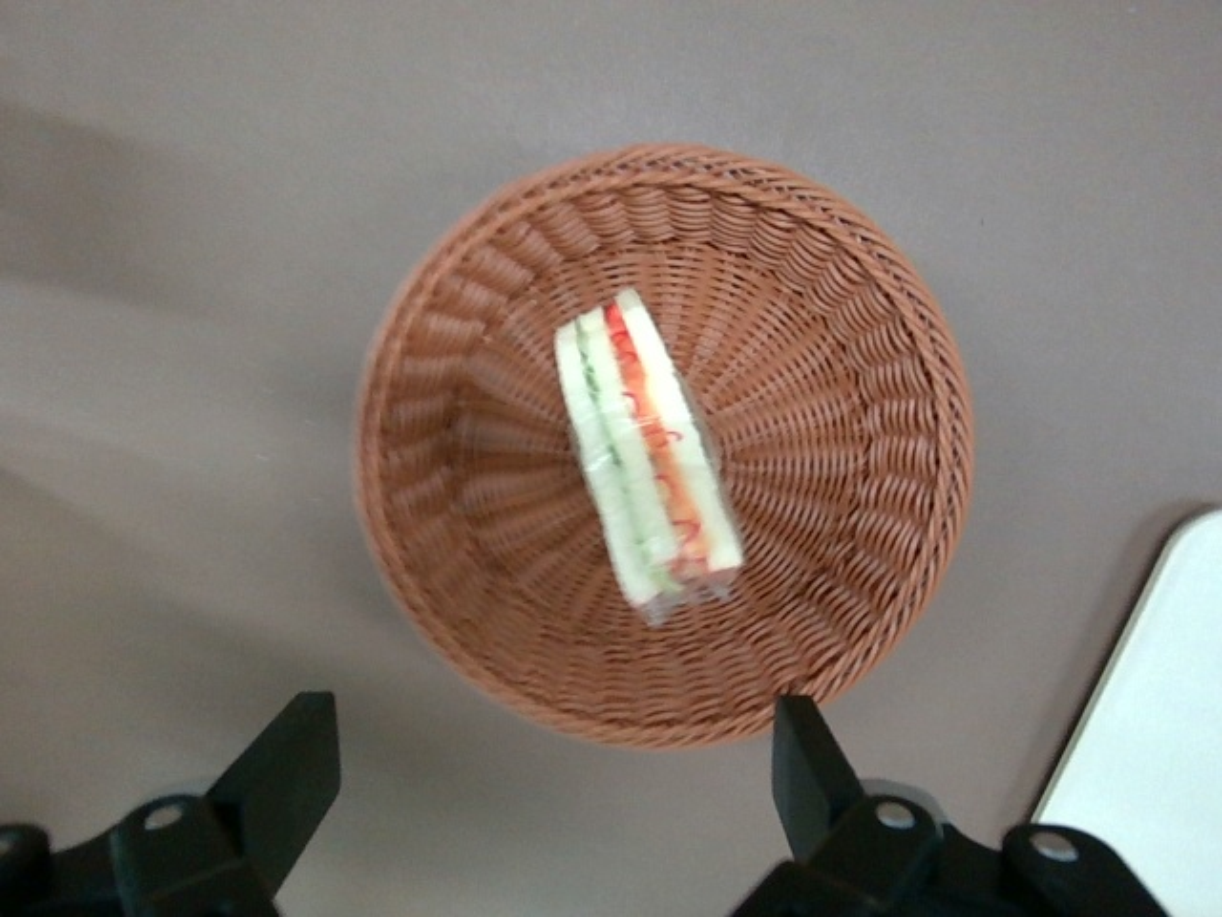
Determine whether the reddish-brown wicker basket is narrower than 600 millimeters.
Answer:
Yes
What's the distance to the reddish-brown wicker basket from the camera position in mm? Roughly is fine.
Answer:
375 millimeters
